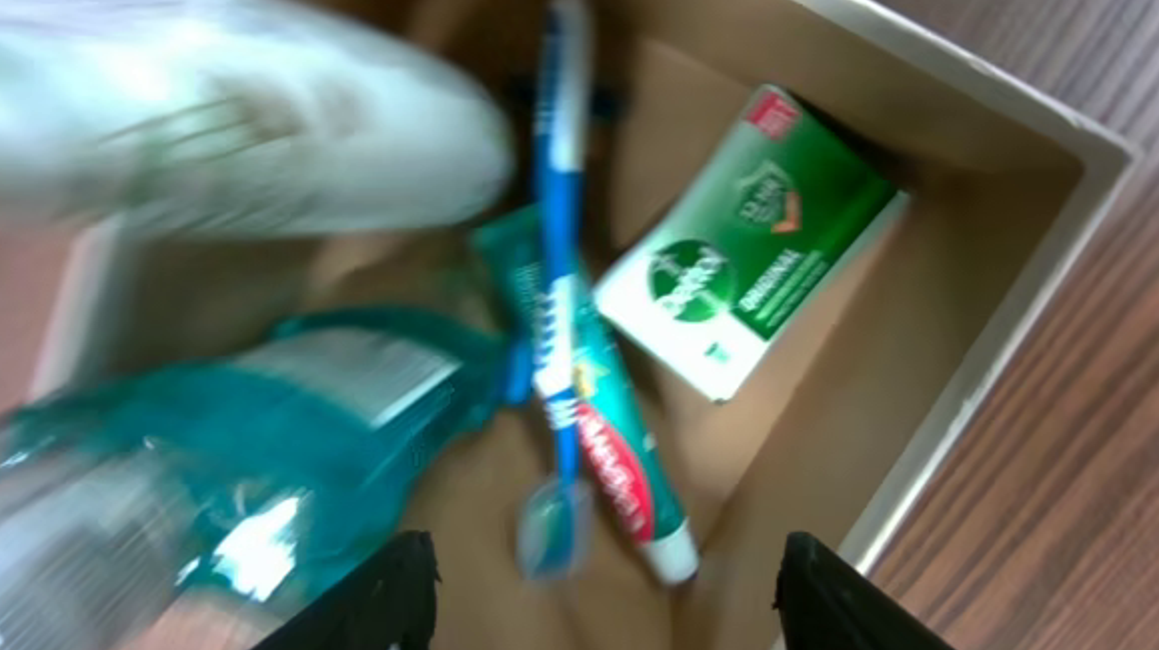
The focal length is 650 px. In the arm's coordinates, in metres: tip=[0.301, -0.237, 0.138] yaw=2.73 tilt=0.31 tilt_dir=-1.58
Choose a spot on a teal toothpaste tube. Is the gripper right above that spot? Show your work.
Teal toothpaste tube: at (617, 441)
Spot straight below the gripper: (658, 357)
Offset right in the image ≈ -0.012 m
Offset up in the image ≈ -0.024 m
Image right, in the arm's axes = (cos(yaw), sin(yaw)) = (cos(2.73), sin(2.73)) = (-0.916, 0.400)
Image up, in the arm's axes = (-sin(yaw), cos(yaw)) = (-0.400, -0.916)
Move = offset right × image right + offset up × image up = -0.012 × (-0.916, 0.400) + (-0.024) × (-0.400, -0.916) = (0.021, 0.017) m
Goal = tip + move = (0.301, -0.237) + (0.021, 0.017) = (0.322, -0.220) m
Distance to move = √(0.021² + 0.017²) = 0.027 m
Lined up (within 0.02 m)? 0.027 ≥ 0.02, so no
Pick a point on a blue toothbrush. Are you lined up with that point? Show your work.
Blue toothbrush: at (555, 515)
Spot straight below the gripper: (658, 357)
Offset right in the image ≈ -0.034 m
Offset up in the image ≈ -0.054 m
Image right, in the arm's axes = (cos(yaw), sin(yaw)) = (cos(2.73), sin(2.73)) = (-0.916, 0.400)
Image up, in the arm's axes = (-sin(yaw), cos(yaw)) = (-0.400, -0.916)
Move = offset right × image right + offset up × image up = -0.034 × (-0.916, 0.400) + (-0.054) × (-0.400, -0.916) = (0.053, 0.036) m
Goal = tip + move = (0.301, -0.237) + (0.053, 0.036) = (0.354, -0.201) m
Distance to move = √(0.053² + 0.036²) = 0.064 m
Lined up (within 0.02 m)? 0.064 ≥ 0.02, so no
